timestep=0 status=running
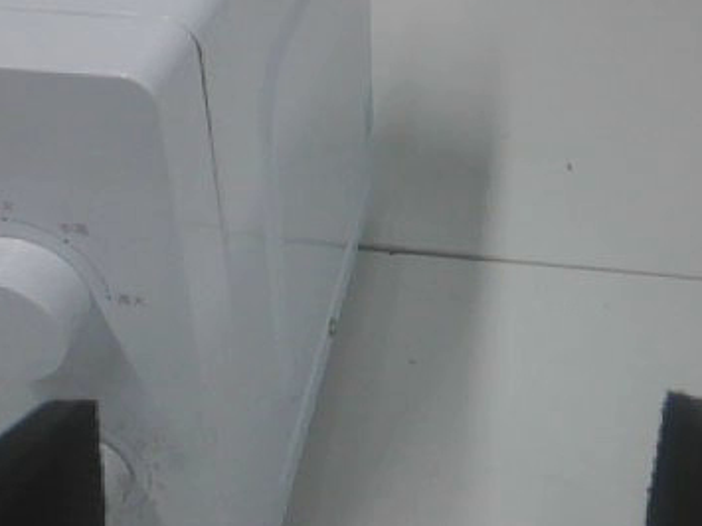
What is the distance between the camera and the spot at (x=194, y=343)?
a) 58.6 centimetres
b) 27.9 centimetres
b) 27.9 centimetres

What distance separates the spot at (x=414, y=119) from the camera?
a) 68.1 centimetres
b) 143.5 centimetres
a) 68.1 centimetres

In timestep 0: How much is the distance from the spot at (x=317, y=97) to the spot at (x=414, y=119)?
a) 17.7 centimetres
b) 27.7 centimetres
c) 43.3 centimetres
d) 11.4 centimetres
b) 27.7 centimetres

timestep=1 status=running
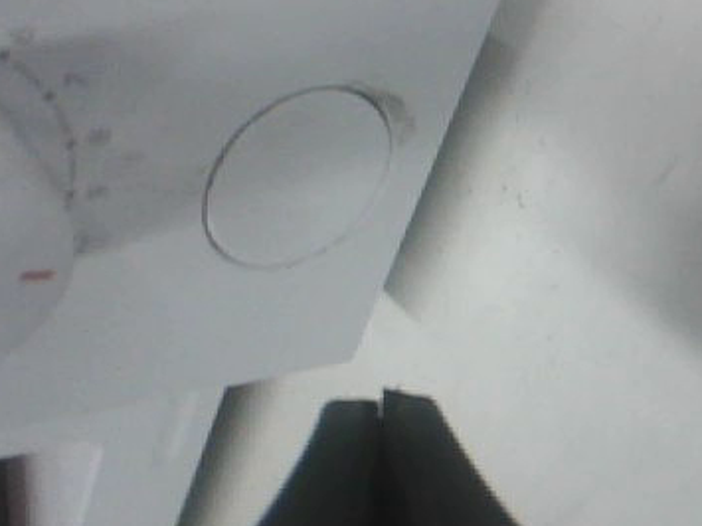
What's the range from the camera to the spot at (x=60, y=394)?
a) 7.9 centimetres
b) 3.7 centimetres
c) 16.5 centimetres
c) 16.5 centimetres

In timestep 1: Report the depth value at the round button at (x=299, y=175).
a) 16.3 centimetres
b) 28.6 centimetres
a) 16.3 centimetres

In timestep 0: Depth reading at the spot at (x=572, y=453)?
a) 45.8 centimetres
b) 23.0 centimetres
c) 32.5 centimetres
a) 45.8 centimetres

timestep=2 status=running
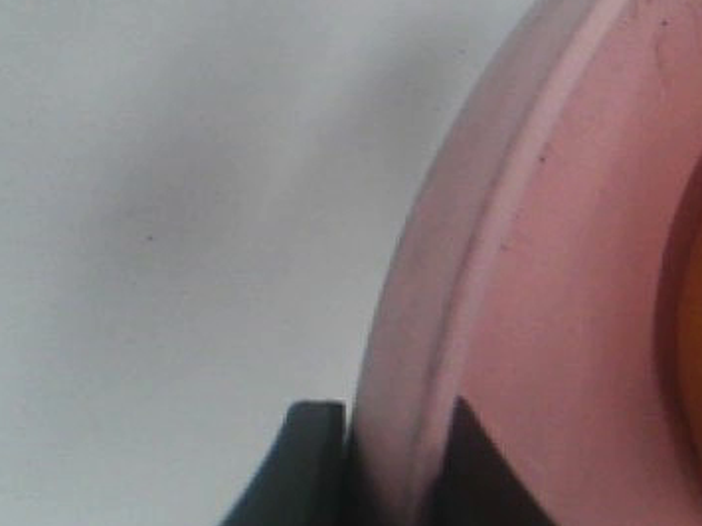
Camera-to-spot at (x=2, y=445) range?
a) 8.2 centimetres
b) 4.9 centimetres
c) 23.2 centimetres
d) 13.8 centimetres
c) 23.2 centimetres

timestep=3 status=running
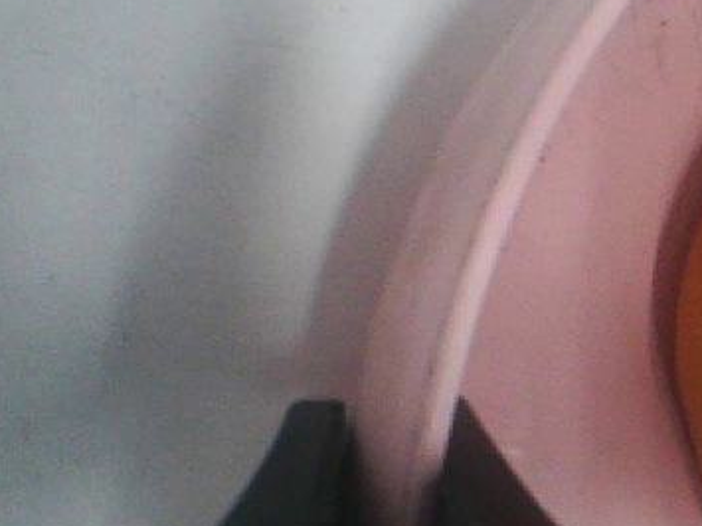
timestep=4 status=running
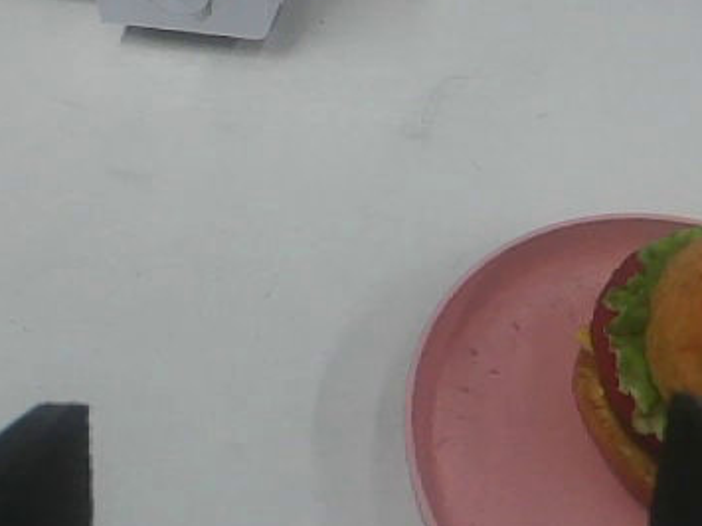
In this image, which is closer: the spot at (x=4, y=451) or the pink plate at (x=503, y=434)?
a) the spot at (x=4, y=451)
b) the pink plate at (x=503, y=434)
a) the spot at (x=4, y=451)

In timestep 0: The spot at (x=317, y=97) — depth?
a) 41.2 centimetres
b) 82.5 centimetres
a) 41.2 centimetres

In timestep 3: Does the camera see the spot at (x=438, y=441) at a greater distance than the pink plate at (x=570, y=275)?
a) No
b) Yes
a) No

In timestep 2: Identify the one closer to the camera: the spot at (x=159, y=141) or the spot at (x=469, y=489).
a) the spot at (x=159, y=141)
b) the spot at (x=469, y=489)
b) the spot at (x=469, y=489)

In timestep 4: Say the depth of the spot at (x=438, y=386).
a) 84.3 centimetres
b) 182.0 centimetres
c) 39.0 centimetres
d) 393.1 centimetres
c) 39.0 centimetres

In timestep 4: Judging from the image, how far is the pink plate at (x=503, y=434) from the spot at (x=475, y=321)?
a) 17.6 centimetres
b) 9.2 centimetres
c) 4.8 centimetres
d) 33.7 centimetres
c) 4.8 centimetres

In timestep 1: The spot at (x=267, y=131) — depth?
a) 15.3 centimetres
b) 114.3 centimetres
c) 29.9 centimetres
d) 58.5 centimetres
a) 15.3 centimetres

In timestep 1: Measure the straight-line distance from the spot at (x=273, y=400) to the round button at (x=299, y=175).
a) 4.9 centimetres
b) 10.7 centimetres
b) 10.7 centimetres

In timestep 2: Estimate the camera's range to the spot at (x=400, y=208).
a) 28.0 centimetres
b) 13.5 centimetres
a) 28.0 centimetres

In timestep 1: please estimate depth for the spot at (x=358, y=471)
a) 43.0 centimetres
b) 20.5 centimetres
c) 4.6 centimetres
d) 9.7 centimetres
d) 9.7 centimetres

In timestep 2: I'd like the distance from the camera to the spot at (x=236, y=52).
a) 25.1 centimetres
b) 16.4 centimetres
a) 25.1 centimetres

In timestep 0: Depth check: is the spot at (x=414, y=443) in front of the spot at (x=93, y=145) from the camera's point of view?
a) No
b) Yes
a) No

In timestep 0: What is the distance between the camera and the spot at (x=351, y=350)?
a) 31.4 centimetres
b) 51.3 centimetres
b) 51.3 centimetres

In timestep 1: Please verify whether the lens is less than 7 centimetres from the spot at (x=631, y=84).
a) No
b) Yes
a) No

